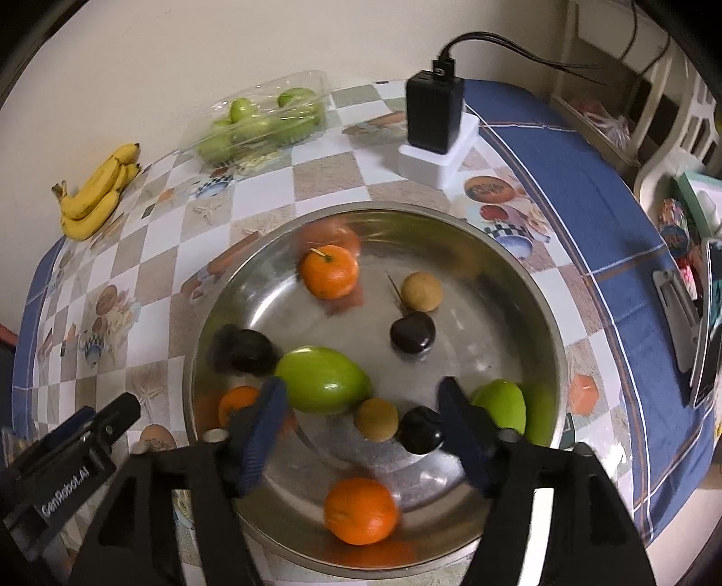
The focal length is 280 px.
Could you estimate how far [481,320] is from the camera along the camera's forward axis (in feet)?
0.57

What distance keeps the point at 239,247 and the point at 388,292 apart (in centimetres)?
14.0

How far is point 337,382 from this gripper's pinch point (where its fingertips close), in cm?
1.9

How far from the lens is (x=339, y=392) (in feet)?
0.47

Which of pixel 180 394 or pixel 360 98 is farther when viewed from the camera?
pixel 360 98

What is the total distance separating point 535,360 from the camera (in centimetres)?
14.4

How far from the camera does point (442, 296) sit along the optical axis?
7.27 inches

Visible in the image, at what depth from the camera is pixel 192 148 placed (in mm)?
237

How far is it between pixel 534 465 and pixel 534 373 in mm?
105

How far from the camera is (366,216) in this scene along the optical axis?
187mm

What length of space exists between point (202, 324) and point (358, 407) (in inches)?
4.53

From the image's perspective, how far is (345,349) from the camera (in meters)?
0.18

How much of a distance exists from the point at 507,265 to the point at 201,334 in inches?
8.08

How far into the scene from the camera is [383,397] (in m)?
0.17

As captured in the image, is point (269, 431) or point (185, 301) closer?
point (269, 431)

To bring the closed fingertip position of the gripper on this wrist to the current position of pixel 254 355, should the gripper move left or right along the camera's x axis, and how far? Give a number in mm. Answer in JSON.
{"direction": "left", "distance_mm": 69}

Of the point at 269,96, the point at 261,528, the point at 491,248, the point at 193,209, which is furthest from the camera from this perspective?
the point at 269,96

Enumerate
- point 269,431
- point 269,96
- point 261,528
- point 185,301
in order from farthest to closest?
point 269,96
point 185,301
point 261,528
point 269,431

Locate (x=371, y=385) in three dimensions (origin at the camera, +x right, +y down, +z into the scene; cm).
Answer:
(0.7, 4.4, 15.7)

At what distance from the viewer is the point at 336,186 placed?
0.24 meters

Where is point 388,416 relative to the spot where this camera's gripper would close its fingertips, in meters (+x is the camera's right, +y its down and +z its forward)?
(0.015, 0.022, 0.014)

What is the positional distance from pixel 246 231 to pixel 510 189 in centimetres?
25.5

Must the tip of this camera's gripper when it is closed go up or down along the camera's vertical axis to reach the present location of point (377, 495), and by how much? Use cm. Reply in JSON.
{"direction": "down", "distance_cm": 5.9}

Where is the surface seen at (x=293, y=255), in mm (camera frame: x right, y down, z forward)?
(-48, -39, 194)

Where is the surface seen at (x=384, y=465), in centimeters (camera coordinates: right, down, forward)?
(1.5, 9.5, 15.0)

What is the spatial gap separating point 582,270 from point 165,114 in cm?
60.2

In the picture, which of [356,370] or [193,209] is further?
[193,209]
